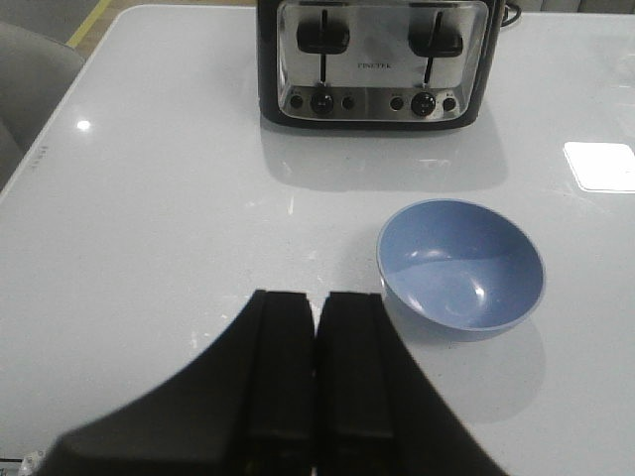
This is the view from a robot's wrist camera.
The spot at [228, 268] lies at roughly 456 mm from the camera.
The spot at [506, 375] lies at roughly 387 mm from the camera.
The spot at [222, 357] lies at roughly 85 mm from the camera.
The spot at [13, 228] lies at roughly 487 mm from the camera.
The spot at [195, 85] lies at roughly 662 mm from the camera.
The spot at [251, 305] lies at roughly 107 mm from the camera.
